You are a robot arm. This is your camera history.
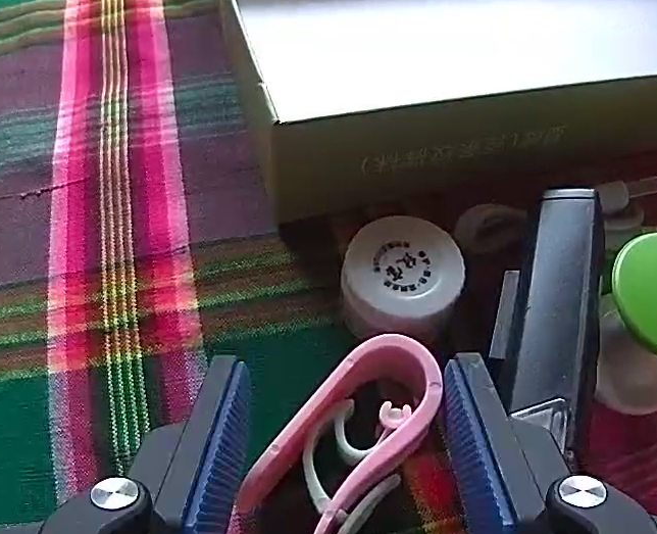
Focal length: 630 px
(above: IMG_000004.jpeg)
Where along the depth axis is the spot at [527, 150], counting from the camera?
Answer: Somewhere near 16.6 cm.
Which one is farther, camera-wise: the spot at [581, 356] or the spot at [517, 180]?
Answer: The spot at [517, 180], it's more distant.
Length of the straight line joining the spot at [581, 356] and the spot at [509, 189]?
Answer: It comes to 7.2 cm.
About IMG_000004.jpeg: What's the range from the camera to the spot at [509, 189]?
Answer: Approximately 17.3 cm.
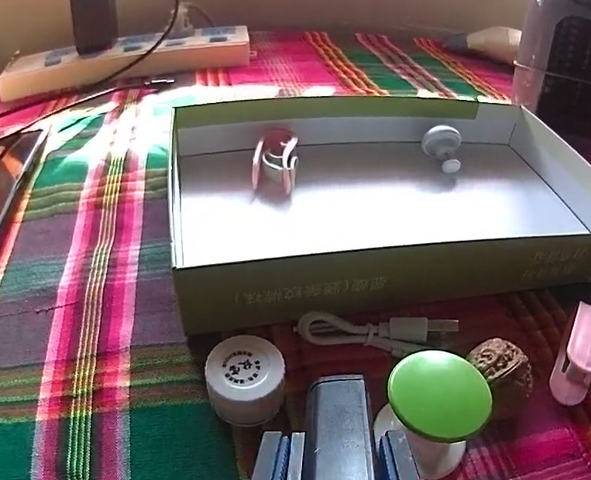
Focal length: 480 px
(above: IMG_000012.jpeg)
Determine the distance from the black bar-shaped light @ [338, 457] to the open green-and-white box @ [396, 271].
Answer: approx 9.7 cm
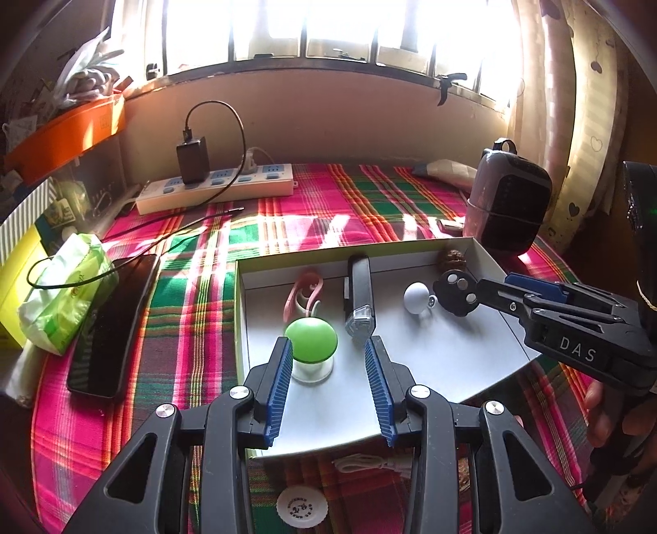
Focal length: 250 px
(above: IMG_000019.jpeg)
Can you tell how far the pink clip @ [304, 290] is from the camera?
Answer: The camera is 20.1 cm from the pink clip @ [304, 290].
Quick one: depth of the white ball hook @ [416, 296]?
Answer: It's 19.8 cm away.
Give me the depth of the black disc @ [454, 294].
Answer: 21.0 cm, roughly.
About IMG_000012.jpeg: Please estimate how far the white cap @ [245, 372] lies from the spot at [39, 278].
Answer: I'd say 12.8 cm.
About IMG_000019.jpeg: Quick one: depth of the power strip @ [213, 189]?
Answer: 32.0 cm.
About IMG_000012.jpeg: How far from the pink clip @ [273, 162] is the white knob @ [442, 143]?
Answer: Around 10.8 cm.
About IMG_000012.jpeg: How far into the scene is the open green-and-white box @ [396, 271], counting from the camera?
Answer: It's roughly 18.5 cm from the lens.
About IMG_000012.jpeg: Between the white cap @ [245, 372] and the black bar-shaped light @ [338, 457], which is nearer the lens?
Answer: The black bar-shaped light is closer to the camera.
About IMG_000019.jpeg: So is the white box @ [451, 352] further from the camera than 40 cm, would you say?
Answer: no
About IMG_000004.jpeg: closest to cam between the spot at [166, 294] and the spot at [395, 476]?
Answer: That's the spot at [395, 476].
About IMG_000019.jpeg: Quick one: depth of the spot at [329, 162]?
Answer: 49.4 cm.
